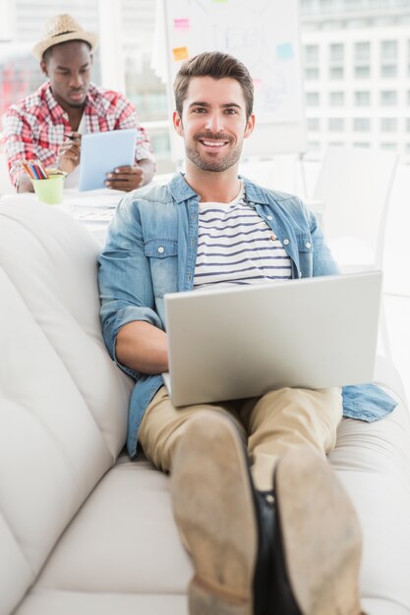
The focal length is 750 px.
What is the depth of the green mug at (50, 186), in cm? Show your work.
Edge pixels: (32, 183), (64, 183)
True span ≈ 10.4 cm
Apparent span = 64 - 32 = 32 px
Depth = focal length * true span / apparent span = 750 * 10.4 / 32 = 243.8 cm
